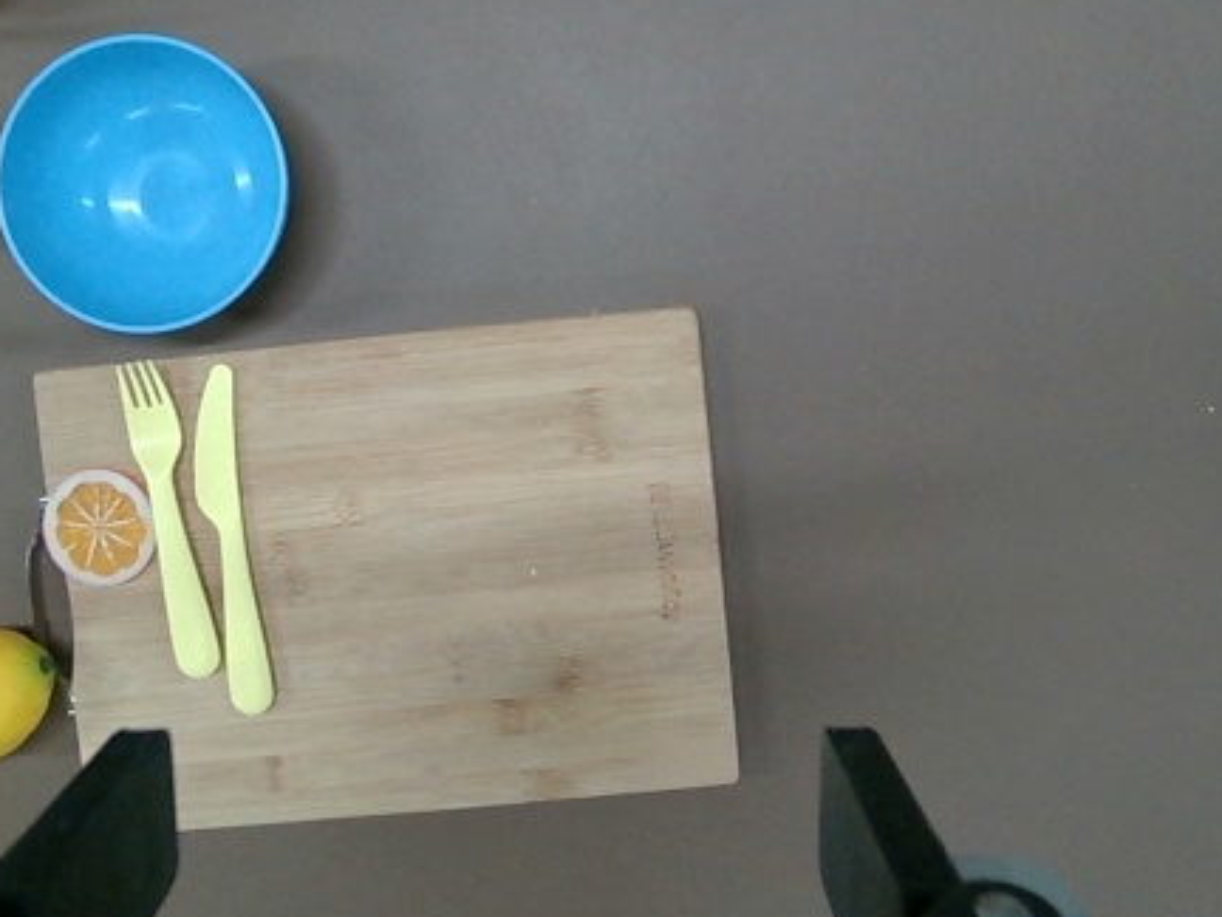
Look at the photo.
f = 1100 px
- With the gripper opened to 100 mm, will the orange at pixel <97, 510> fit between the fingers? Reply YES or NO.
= YES
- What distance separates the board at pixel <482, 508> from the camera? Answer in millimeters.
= 536
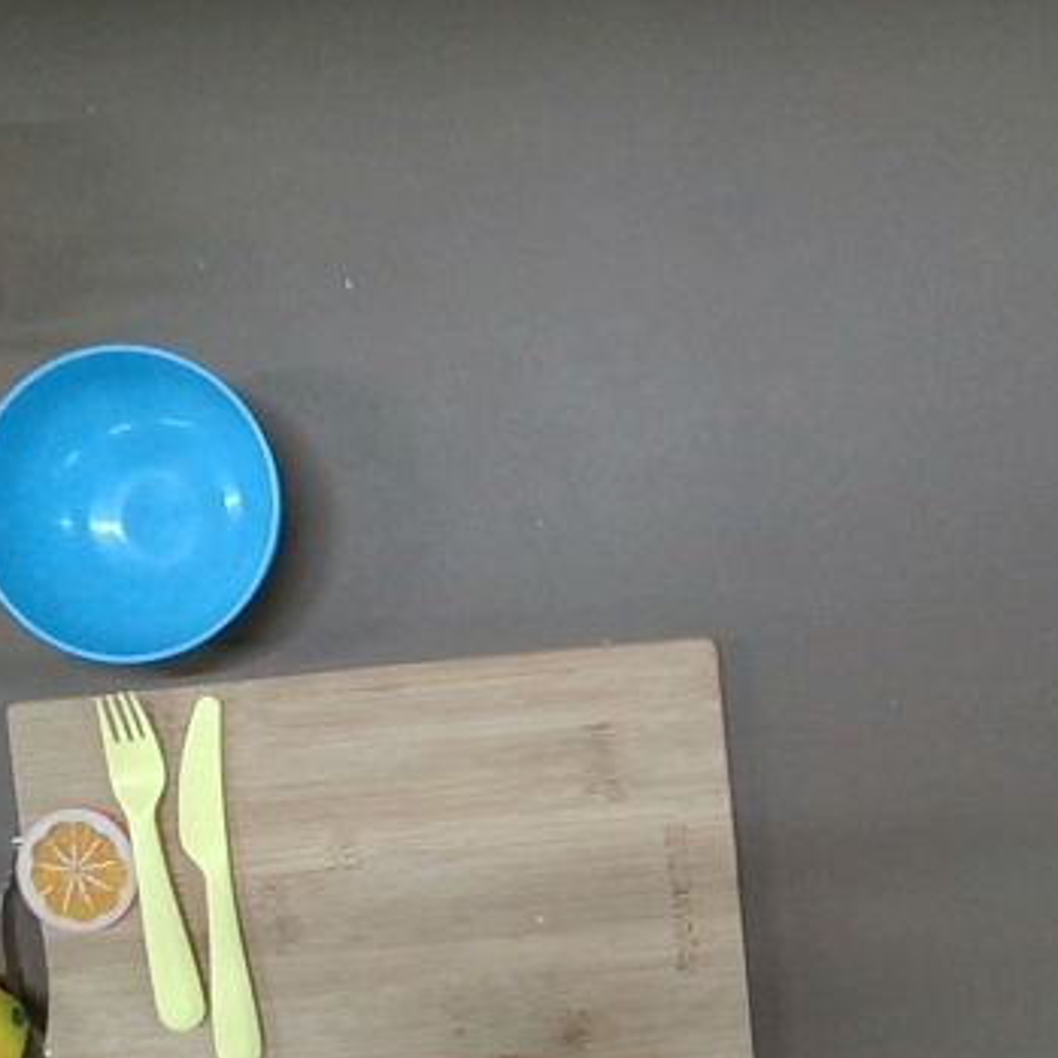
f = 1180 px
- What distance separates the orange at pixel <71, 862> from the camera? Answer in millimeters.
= 539
